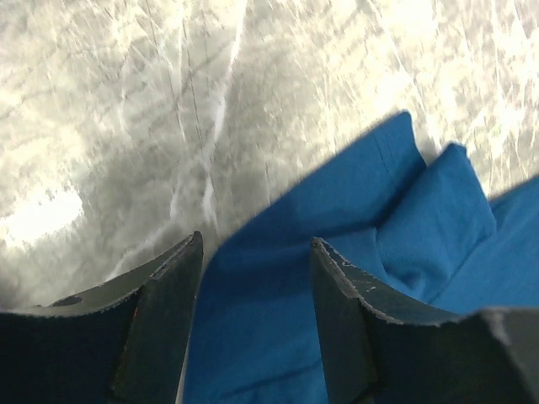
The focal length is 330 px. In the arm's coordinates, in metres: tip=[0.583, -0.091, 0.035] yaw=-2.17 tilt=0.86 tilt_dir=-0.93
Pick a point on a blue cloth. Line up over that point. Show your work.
Blue cloth: pixel (414, 223)
Going straight down, the gripper lands at: (246, 237)
Offset right in the image ≈ 0.090 m
Offset up in the image ≈ 0.005 m
Image right, in the arm's axes = (cos(yaw), sin(yaw)) = (cos(-2.17), sin(-2.17)) = (-0.564, -0.826)
Image up, in the arm's axes = (-sin(yaw), cos(yaw)) = (0.826, -0.564)
Move = offset right × image right + offset up × image up = 0.090 × (-0.564, -0.826) + 0.005 × (0.826, -0.564) = (-0.047, -0.077) m
Target = tip + move = (0.583, -0.091) + (-0.047, -0.077) = (0.536, -0.168) m
Distance to move = √((-0.047)² + (-0.077)²) = 0.090 m
Lined up already (within 0.02 m)? 0.090 ≥ 0.02, so no
